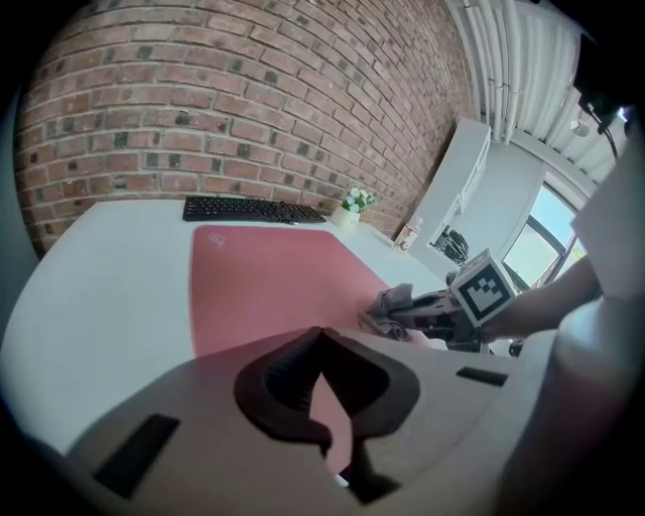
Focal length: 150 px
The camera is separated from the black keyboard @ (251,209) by 40.0cm.
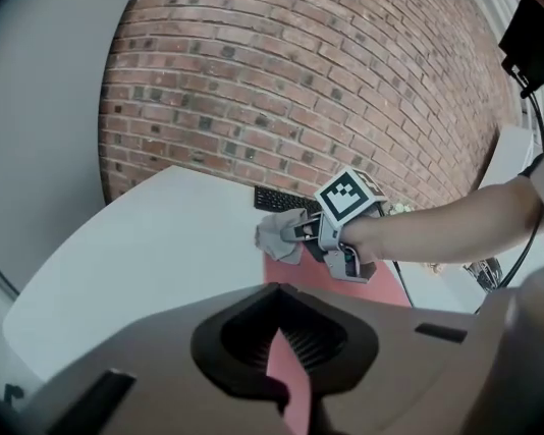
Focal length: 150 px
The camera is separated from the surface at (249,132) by 45.1cm.
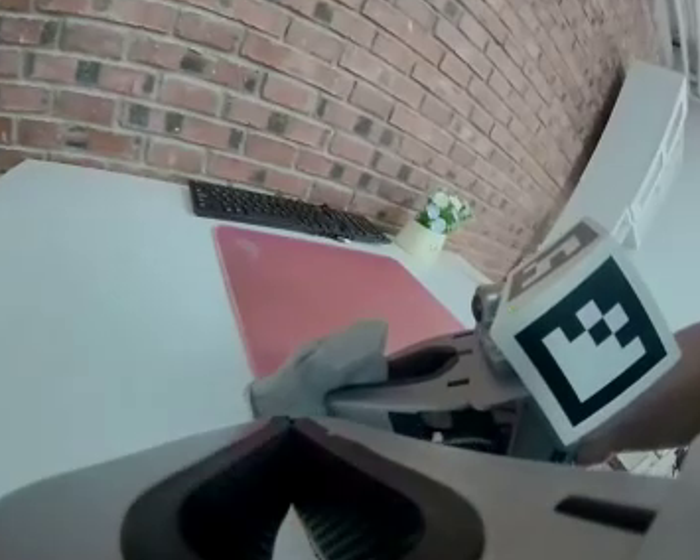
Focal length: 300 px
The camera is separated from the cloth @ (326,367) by 18.9cm.
